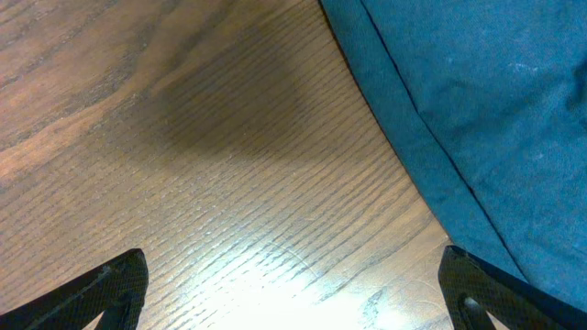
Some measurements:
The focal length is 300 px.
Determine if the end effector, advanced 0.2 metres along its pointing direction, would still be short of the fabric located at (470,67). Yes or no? No.
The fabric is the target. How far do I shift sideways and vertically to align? Slide 0.109 metres to the right and 0.050 metres up.
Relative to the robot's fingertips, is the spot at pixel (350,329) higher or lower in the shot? In the shot, the spot at pixel (350,329) appears lower than the robot's fingertips.
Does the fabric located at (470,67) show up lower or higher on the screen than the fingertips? In the image, the fabric located at (470,67) appears higher than the fingertips.
